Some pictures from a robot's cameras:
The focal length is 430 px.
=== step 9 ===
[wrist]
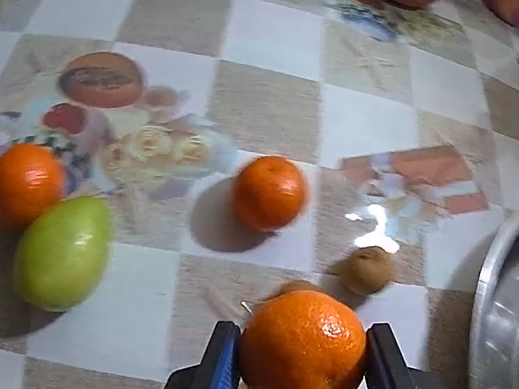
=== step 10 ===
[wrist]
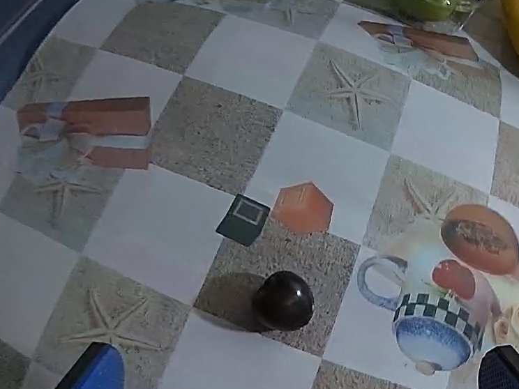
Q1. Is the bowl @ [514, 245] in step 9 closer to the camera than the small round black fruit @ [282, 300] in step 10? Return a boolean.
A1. False

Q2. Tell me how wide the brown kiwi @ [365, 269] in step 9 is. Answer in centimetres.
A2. 2.5 cm.

